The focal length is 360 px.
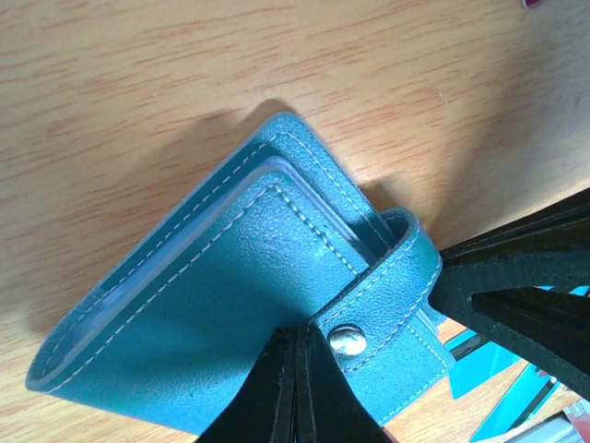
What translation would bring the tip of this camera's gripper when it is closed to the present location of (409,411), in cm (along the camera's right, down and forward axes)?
(5.4, 5.5, 7.0)

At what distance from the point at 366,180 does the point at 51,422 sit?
0.101 metres

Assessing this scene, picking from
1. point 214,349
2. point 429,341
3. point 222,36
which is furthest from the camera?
point 429,341

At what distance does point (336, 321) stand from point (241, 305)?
2.4 cm

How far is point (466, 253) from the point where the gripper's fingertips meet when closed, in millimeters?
55

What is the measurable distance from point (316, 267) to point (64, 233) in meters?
0.051

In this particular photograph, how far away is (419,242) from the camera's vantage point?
0.089m

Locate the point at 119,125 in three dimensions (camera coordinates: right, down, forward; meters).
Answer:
(-0.030, -0.016, 0.062)

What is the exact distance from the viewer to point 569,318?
94 millimetres

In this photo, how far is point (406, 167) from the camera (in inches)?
3.49

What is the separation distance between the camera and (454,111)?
0.085 m

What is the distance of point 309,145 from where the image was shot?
2.89 inches

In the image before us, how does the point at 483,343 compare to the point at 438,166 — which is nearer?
the point at 438,166

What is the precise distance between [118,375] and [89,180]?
0.041 meters

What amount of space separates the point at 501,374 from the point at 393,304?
13.3 centimetres

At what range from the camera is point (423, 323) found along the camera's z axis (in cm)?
10.5

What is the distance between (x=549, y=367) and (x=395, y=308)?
0.043 meters

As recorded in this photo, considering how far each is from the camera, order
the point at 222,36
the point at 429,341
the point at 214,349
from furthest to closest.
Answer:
1. the point at 429,341
2. the point at 214,349
3. the point at 222,36

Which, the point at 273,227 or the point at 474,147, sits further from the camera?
the point at 474,147

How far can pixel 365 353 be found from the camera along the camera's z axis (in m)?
0.093

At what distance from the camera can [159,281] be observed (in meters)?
0.069

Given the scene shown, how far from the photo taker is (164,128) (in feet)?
0.212

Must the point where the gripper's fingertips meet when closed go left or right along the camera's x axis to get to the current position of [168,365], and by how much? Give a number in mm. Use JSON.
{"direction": "left", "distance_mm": 27}

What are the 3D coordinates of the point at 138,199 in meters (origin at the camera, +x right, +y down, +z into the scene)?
(-0.030, -0.004, 0.070)

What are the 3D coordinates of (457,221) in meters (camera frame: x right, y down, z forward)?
(0.049, 0.001, 0.106)

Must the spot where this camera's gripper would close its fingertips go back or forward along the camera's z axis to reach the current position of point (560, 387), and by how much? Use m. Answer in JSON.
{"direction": "forward", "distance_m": 0.128}
